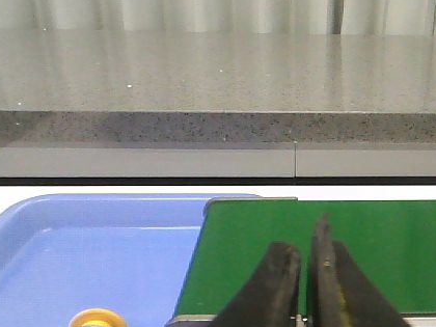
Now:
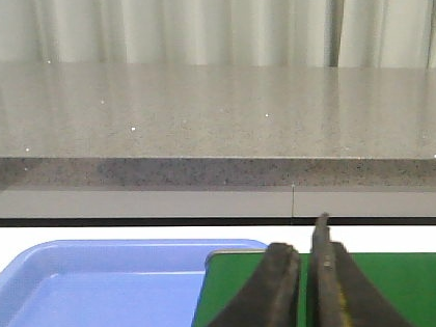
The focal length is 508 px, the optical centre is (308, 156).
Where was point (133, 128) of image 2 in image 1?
[129, 85]
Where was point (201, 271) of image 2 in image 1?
[197, 226]
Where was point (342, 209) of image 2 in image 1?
[345, 168]
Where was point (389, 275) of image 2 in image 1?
[395, 221]
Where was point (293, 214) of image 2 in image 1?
[295, 173]
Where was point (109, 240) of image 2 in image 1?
[104, 194]
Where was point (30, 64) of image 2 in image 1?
[26, 31]
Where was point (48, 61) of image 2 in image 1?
[44, 28]
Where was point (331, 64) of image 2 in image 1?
[334, 32]
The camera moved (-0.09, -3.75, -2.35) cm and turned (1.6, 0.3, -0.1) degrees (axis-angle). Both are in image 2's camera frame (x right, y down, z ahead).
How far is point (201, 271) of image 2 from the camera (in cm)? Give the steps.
In image 1: (197, 226)
Lens distortion: small
Corrected for the turn = (197, 226) rotated by (-1.6, -0.3, 0.1) degrees = (194, 240)
Shift in y = 240 − 271 = -31 px
Pixels from centre = 240 − 156 = 84 px
Depth = (focal length × move down − pixels from centre × move ahead) ÷ shift = (508 × (-3.75) − 84 × (-2.35)) ÷ (-31) = (-1905 − (-197.4)) ÷ (-31) = -1707.6 ÷ (-31) = 55.1 cm
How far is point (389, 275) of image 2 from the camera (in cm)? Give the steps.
In image 1: (395, 221)
Lens distortion: small
Corrected for the turn = (395, 221) rotated by (-1.6, -0.3, 0.1) degrees = (392, 236)
Shift in y = 236 − 275 = -39 px
Pixels from centre = 236 − 156 = 80 px
Depth = (focal length × move down − pixels from centre × move ahead) ÷ shift = (508 × (-3.75) − 80 × (-2.35)) ÷ (-39) = (-1905 − (-188)) ÷ (-39) = -1717 ÷ (-39) = 44.0 cm
